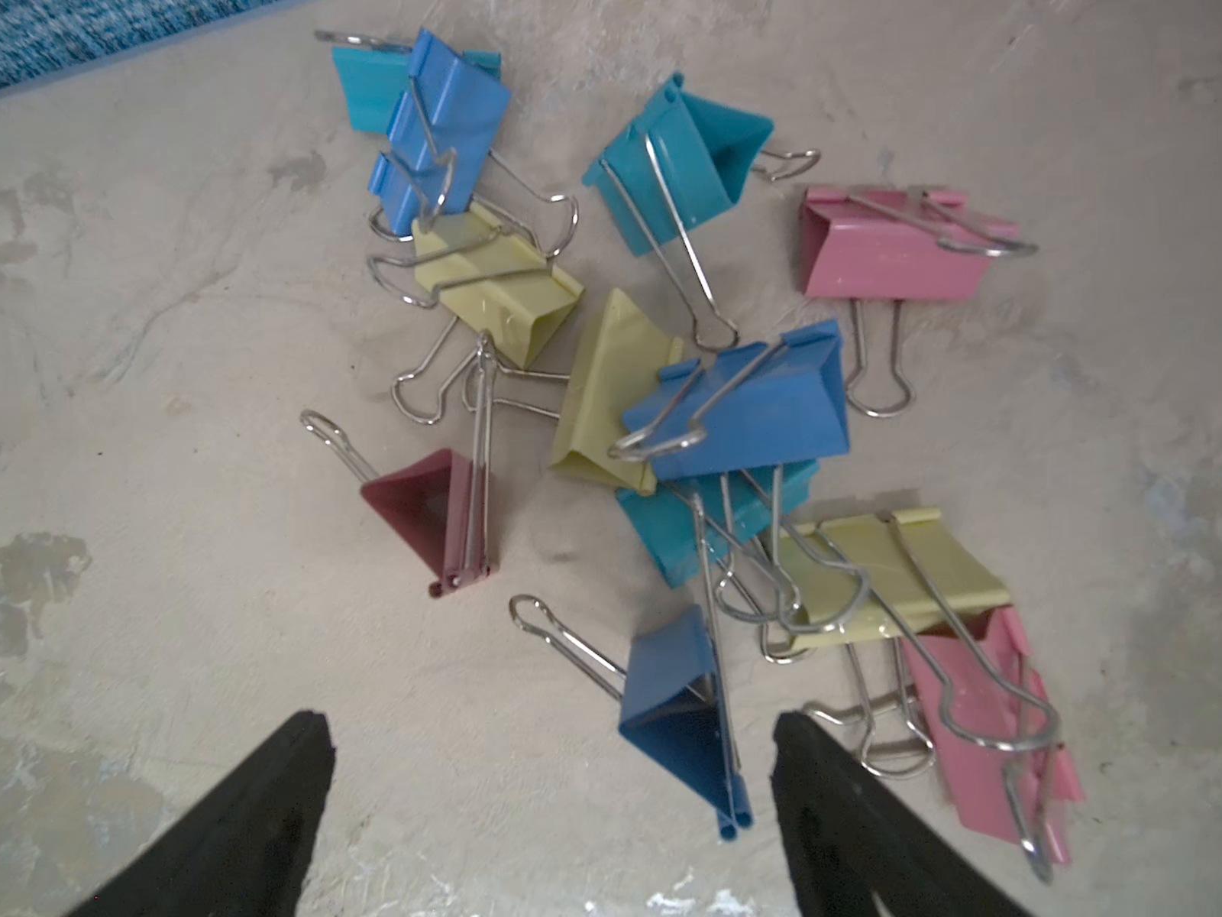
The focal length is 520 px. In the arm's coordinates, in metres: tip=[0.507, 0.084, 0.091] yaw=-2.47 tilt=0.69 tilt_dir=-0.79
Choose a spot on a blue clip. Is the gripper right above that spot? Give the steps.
Blue clip: pixel (674, 698)
Going straight down, the gripper lands at: (571, 673)
Gap right in the picture ≈ 0.026 m
Gap up in the picture ≈ 0.004 m
Picture right, in the arm's axes = (cos(yaw), sin(yaw)) = (cos(-2.47), sin(-2.47)) = (-0.783, -0.622)
Picture up, in the arm's axes = (-sin(yaw), cos(yaw)) = (0.622, -0.783)
Move = gap right · picture right + gap up · picture up = 0.026 · (-0.783, -0.622) + 0.004 · (0.622, -0.783) = (-0.018, -0.019) m
Target = tip + move = (0.507, 0.084) + (-0.018, -0.019) = (0.489, 0.065) m
Distance to move = √((-0.018)² + (-0.019)²) = 0.026 m
Lined up (within 0.02 m)? 0.026 ≥ 0.02, so no
